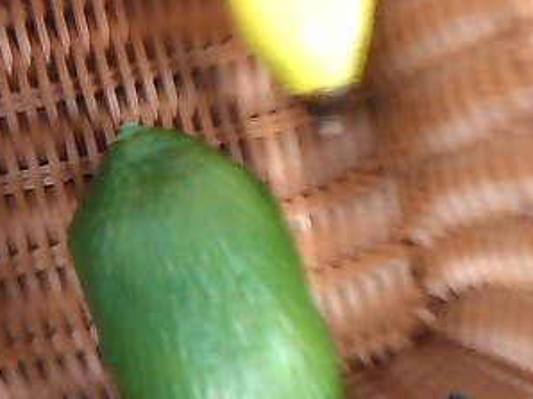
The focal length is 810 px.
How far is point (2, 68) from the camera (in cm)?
21.8
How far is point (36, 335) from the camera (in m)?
0.22
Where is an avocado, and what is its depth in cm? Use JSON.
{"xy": [217, 351], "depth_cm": 16.2}
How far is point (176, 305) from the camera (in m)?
0.16
